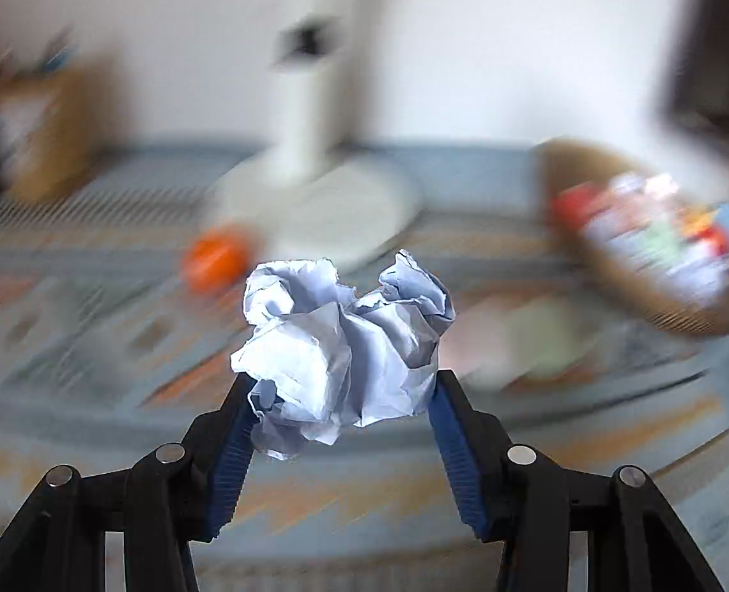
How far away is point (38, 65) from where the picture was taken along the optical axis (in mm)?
230

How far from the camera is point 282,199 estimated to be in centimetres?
29.3

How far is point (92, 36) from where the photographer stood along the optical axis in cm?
24.5

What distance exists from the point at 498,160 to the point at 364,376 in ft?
1.197

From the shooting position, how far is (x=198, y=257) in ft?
0.743

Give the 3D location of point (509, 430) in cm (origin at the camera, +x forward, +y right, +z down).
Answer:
(20.0, 8.1, 7.5)

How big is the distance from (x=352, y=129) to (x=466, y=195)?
0.132 m

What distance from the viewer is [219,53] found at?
0.292 meters

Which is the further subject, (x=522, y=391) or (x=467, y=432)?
(x=522, y=391)

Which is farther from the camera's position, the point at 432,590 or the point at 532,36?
the point at 532,36

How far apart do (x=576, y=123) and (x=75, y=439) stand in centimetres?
53.7

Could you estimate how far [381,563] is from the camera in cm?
14.3

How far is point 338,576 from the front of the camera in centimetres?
13.7

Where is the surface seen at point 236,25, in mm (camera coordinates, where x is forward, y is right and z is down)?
(276, -111, -240)

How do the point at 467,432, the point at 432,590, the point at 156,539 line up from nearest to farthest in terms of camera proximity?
1. the point at 156,539
2. the point at 467,432
3. the point at 432,590

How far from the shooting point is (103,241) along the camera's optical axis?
0.254 m

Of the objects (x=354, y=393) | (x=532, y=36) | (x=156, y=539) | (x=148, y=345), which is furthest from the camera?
(x=532, y=36)

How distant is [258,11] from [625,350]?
1.359 feet

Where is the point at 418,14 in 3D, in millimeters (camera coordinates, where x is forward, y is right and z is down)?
(291, 54, -256)

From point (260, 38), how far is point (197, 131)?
11.5 centimetres

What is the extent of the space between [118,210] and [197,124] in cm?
12.2

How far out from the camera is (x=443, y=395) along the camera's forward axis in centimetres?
10.0

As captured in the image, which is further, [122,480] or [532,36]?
[532,36]
